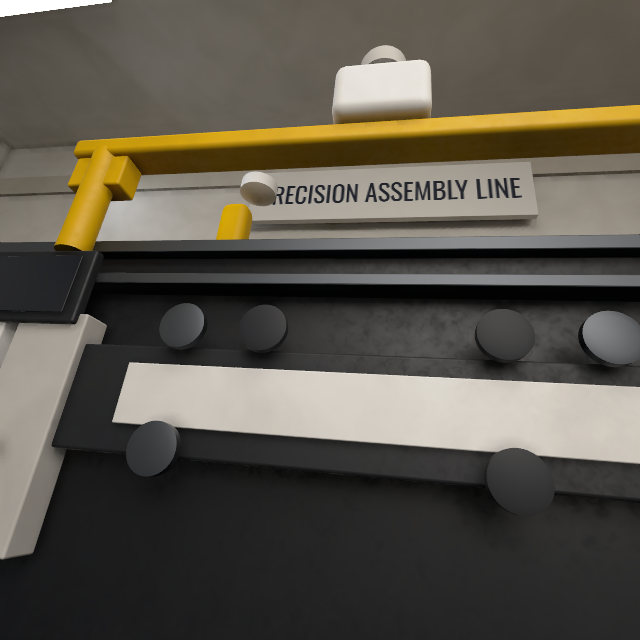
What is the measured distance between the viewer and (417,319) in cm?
120.5

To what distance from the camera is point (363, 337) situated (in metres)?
1.208

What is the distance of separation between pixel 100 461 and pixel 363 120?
4.574ft

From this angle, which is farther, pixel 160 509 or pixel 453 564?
pixel 160 509

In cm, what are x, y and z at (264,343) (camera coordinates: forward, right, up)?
(108.4, -15.5, -6.5)

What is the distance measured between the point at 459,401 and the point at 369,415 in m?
0.231

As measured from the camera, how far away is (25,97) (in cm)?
309.6

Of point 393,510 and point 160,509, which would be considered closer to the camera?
point 393,510

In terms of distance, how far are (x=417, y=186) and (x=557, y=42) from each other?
1.150 metres

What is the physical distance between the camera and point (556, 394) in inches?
37.91

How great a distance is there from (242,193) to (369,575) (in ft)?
6.158

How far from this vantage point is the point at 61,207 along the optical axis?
3.232 m

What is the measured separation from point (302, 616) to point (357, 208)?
2.257 meters

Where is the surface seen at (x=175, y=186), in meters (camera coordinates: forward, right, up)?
(3.086, -1.147, 1.060)

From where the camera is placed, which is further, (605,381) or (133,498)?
(133,498)

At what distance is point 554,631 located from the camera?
0.866 metres

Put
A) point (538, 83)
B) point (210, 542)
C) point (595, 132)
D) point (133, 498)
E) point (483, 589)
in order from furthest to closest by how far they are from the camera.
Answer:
point (538, 83), point (595, 132), point (133, 498), point (210, 542), point (483, 589)

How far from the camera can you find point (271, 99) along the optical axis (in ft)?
9.557

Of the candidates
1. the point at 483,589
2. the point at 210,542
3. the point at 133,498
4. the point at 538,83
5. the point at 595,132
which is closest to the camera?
the point at 483,589

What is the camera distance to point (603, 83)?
2580 millimetres

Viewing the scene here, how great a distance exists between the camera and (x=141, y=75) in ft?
9.283

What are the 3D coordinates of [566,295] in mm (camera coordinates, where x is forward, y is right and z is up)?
(1128, 715, 71)

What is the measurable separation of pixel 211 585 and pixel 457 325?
0.981 meters
